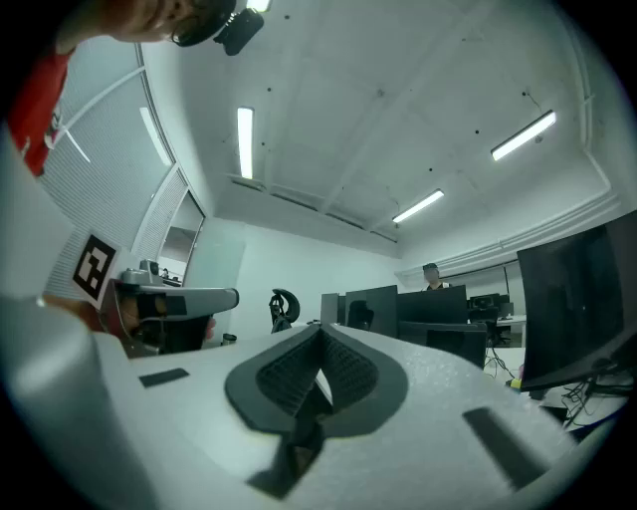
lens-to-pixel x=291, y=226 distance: 11.4 feet
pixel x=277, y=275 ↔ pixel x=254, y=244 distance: 2.7 feet
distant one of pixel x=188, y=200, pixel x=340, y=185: pixel x=340, y=185
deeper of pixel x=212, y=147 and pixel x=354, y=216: pixel x=354, y=216
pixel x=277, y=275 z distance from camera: 9.8 feet
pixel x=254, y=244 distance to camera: 9.9 feet
